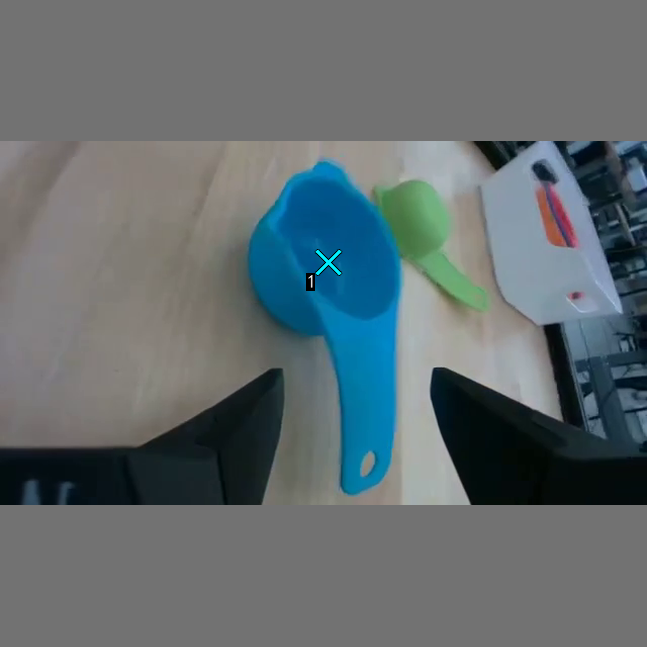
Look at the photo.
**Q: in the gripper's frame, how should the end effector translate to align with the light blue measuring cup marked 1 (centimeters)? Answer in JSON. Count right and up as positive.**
{"right_cm": -0.8, "up_cm": 2.5}

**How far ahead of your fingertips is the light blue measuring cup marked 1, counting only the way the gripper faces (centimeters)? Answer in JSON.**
{"answer_cm": 8.0}

